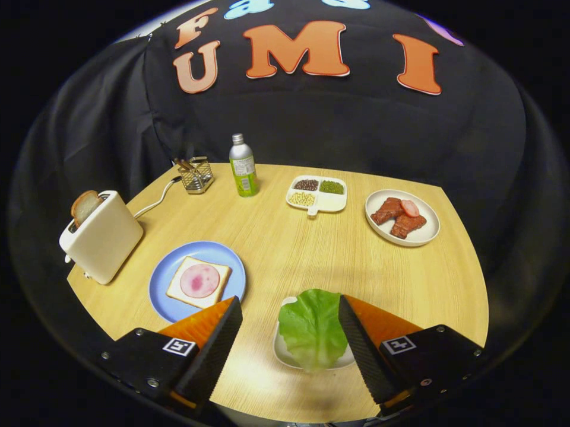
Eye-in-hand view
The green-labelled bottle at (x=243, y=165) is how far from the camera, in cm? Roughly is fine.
Around 47 centimeters
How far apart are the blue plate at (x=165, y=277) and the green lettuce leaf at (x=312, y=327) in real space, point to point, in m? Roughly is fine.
Around 0.30 meters
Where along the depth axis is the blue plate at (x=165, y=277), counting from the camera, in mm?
Around 325 millimeters
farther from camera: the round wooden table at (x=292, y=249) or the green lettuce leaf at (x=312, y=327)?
The round wooden table
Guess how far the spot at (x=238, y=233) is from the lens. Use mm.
Around 434 millimeters
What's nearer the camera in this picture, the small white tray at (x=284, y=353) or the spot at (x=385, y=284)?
The small white tray at (x=284, y=353)
